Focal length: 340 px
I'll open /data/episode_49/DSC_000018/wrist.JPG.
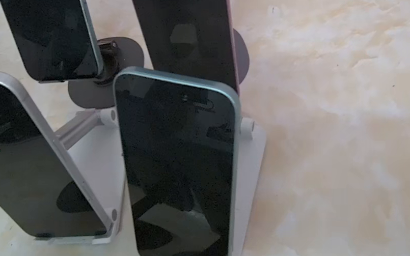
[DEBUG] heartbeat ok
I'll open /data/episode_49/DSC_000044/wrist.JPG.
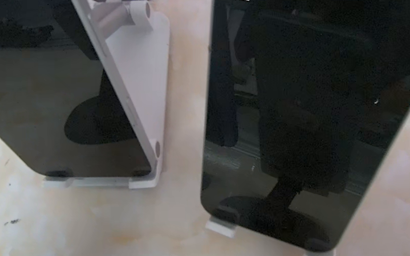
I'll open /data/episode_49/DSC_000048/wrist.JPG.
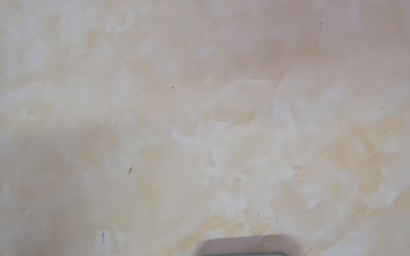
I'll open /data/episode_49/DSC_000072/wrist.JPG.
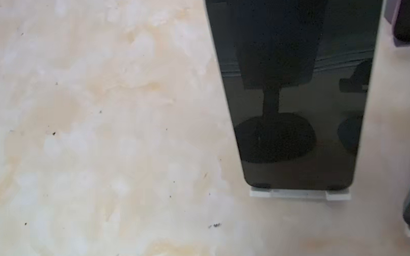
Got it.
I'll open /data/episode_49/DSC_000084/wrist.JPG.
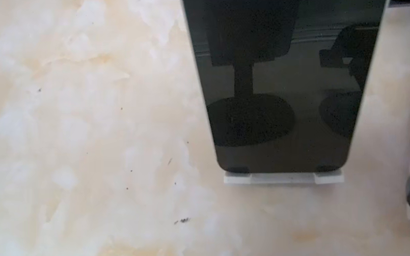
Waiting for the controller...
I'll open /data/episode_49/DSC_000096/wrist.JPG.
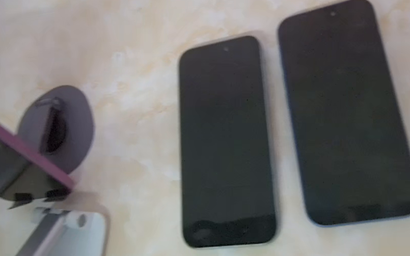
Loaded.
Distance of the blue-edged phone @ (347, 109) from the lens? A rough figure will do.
Around 23 centimetres
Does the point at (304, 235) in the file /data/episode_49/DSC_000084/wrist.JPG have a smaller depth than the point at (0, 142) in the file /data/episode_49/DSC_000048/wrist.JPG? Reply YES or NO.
YES
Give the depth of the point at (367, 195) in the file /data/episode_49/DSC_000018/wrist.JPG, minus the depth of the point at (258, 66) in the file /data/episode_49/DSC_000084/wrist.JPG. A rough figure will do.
13 centimetres
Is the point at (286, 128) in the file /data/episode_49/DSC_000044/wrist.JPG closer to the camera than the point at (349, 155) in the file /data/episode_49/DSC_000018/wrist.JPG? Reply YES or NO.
YES
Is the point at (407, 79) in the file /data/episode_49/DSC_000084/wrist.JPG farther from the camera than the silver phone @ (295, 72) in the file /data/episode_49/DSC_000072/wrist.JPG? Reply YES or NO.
YES
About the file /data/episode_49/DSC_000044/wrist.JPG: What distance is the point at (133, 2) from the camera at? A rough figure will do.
Around 22 centimetres
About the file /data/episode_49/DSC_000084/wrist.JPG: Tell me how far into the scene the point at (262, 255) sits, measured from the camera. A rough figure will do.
Around 20 centimetres
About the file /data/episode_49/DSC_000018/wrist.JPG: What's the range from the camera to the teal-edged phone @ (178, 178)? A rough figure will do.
Around 20 centimetres
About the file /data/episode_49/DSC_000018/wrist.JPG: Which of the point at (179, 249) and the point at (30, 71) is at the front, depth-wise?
The point at (179, 249)
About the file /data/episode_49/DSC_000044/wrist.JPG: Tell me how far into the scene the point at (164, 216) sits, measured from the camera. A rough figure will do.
Around 21 centimetres
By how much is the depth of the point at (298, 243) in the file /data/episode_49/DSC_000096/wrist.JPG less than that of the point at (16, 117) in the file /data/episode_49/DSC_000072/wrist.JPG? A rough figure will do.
12 centimetres
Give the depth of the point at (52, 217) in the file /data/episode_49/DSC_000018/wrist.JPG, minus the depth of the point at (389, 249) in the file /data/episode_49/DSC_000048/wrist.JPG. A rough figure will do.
7 centimetres
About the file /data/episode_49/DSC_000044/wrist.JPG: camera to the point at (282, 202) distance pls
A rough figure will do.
Around 16 centimetres
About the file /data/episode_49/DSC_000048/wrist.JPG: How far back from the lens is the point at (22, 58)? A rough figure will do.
Around 30 centimetres
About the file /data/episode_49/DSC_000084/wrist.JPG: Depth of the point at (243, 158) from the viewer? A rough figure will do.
Around 18 centimetres
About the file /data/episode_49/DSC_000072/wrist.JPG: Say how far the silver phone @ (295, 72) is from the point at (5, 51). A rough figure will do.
Around 33 centimetres
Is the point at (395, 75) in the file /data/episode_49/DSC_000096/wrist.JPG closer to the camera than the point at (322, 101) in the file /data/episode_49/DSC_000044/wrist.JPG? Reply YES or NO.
NO
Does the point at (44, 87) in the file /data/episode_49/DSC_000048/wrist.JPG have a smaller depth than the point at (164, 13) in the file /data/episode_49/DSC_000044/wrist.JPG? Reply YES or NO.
NO
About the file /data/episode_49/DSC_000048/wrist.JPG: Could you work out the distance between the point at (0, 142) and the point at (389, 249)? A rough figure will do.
Around 29 centimetres
